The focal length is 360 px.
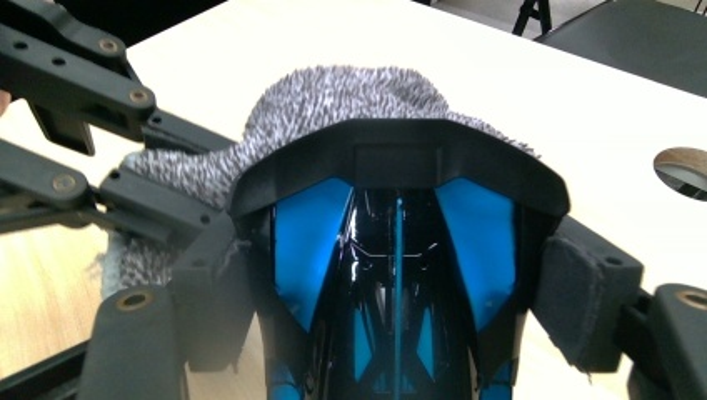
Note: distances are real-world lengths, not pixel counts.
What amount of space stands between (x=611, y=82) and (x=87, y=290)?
44.2 cm

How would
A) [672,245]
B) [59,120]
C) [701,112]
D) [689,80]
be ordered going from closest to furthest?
[59,120] < [672,245] < [701,112] < [689,80]

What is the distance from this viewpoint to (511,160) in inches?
2.59

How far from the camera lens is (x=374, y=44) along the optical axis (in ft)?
1.28

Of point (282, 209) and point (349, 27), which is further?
point (349, 27)

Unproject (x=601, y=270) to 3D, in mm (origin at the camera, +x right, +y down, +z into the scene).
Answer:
(43, 12, 62)

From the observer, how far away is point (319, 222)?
73mm

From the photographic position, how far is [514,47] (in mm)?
356

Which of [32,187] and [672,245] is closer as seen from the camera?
[32,187]

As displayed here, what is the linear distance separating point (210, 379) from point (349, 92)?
17.8 centimetres

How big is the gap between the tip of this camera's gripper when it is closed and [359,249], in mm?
35

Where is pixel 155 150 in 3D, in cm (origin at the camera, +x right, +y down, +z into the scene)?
(-6.3, -1.6, 11.5)

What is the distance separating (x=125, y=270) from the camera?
10.8 centimetres

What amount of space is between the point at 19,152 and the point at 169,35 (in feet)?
1.47

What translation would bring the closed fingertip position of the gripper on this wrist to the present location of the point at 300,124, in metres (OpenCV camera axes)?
(-0.025, -0.030, 0.001)

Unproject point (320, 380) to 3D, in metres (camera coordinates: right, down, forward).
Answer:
(-0.007, 0.041, 0.082)

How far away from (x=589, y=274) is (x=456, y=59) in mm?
336

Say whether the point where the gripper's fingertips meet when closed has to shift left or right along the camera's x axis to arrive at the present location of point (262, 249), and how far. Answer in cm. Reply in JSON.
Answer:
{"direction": "left", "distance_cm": 2.7}

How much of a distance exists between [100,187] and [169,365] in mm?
76

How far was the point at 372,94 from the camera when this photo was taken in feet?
0.38

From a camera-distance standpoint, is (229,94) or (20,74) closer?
(20,74)

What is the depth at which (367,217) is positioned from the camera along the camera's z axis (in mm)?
79

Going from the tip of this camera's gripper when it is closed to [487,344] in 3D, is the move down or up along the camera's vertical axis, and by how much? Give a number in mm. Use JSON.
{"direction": "down", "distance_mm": 25}

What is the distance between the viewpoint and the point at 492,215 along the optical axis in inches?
2.88

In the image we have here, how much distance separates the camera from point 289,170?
2.71 inches

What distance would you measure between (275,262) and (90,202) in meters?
0.07

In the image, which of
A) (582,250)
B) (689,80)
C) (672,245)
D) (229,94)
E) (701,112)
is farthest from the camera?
(689,80)
